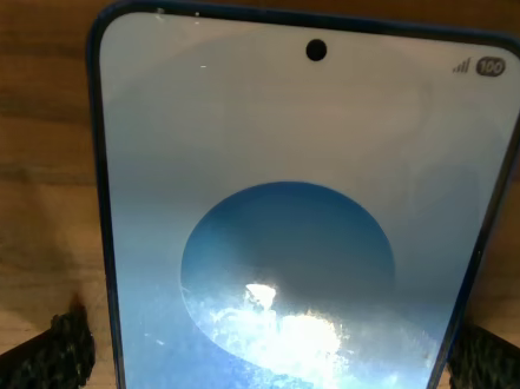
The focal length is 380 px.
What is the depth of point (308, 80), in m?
0.07
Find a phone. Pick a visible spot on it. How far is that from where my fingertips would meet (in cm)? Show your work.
Where the fingertips would meet: pixel (265, 348), depth ≈ 9.5 cm
Phone: pixel (309, 134), depth ≈ 7.1 cm
Forward = object depth − fingertip depth = 7.1 − 9.5 = -2.4 cm
Right of the fingertips ≈ 0.8 cm
Down from the fingertips ≈ -4.8 cm
Distance = √(forward² + right² + down²) = √((-2.4)² + 0.8² + (-4.8)²) = 5.4 cm
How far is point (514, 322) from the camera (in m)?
0.09
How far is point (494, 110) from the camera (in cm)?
7.0
